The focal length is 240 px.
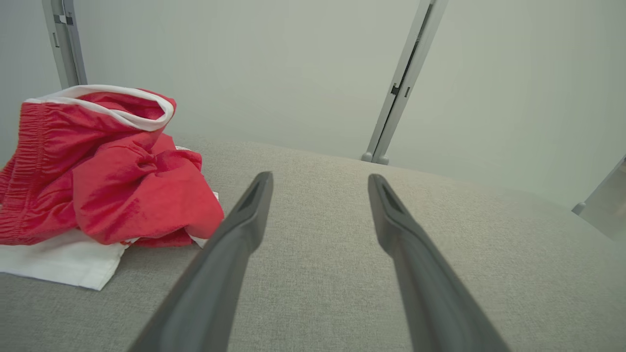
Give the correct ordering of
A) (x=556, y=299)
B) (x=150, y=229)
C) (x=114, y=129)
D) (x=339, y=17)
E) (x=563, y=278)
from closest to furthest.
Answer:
(x=150, y=229) < (x=114, y=129) < (x=556, y=299) < (x=563, y=278) < (x=339, y=17)

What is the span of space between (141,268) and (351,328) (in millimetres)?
210

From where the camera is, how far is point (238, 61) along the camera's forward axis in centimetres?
72.3

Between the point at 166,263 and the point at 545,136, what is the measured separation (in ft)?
4.024

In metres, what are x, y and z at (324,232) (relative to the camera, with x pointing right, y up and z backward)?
(0.017, -0.083, -0.308)

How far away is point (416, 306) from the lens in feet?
0.203

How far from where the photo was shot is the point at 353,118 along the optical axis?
32.58 inches

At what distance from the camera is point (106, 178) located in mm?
196

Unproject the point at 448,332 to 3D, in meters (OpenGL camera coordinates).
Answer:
(0.030, -0.036, -0.051)

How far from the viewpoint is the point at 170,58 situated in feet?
2.329

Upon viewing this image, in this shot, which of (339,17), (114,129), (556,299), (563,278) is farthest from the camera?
(339,17)

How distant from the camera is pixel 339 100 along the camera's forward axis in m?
0.795

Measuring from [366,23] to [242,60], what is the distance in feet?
1.247

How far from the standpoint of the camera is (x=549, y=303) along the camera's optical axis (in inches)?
11.34

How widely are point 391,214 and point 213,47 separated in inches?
31.07

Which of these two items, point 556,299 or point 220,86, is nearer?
point 556,299

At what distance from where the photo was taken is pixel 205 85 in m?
0.754

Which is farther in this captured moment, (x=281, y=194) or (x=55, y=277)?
(x=281, y=194)

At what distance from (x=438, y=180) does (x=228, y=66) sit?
2.186ft

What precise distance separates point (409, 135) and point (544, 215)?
1.495 feet

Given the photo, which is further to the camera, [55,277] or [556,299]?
[556,299]

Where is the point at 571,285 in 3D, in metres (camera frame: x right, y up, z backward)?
(0.379, -0.170, -0.324)

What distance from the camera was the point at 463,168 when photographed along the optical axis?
93.8 centimetres
